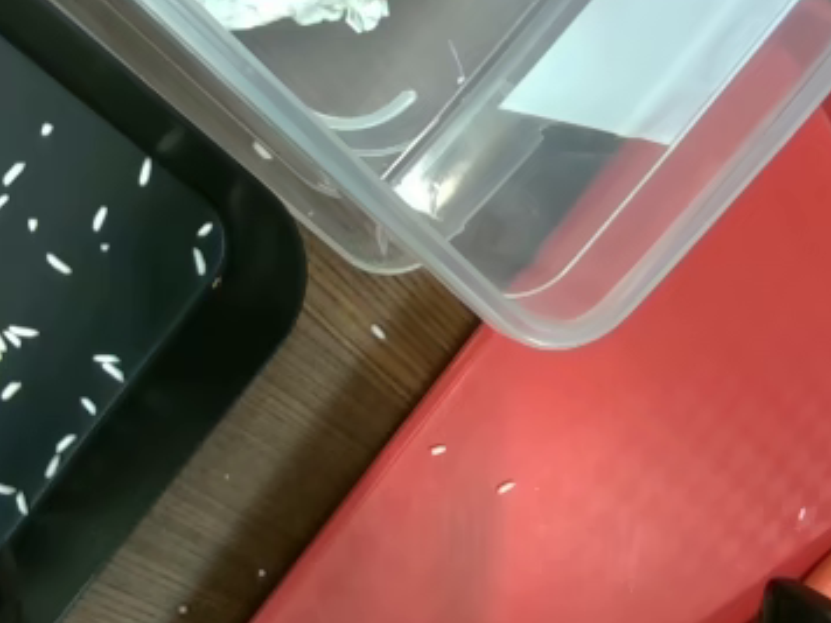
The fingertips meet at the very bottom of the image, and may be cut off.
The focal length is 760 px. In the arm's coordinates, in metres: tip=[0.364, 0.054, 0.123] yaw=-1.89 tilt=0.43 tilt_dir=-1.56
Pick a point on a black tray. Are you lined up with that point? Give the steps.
Black tray: at (183, 278)
Going straight down, the gripper lands at: (198, 332)
Error right in the picture ≈ -0.003 m
Error up in the picture ≈ 0.015 m
Picture right, in the arm's axes = (cos(yaw), sin(yaw)) = (cos(-1.89), sin(-1.89)) = (-0.314, -0.949)
Picture up, in the arm's axes = (-sin(yaw), cos(yaw)) = (0.949, -0.314)
Move = error right × picture right + error up × picture up = -0.003 × (-0.314, -0.949) + 0.015 × (0.949, -0.314) = (0.015, -0.002) m
New position = tip + move = (0.364, 0.054) + (0.015, -0.002) = (0.379, 0.052) m
Length of the move = √(0.015² + (-0.002)²) = 0.015 m
Lined up (within 0.02 m)? 0.015 < 0.02, so yes
